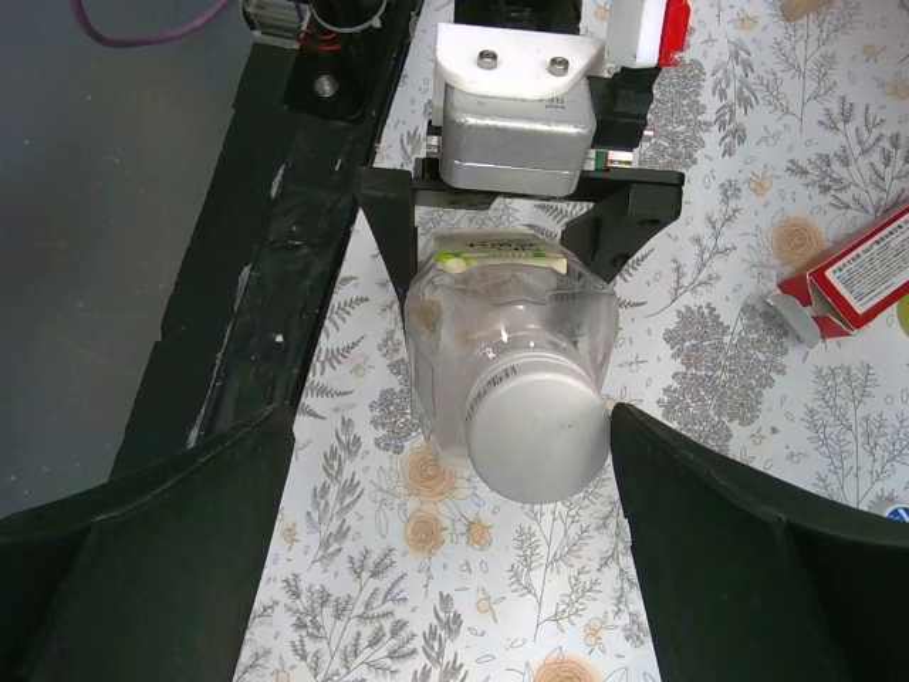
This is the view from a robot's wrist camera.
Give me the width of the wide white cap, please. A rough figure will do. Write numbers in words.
Four centimetres.

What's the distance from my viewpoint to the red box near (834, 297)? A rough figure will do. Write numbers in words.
Thirty-seven centimetres.

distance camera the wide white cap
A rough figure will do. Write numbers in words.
Fifteen centimetres.

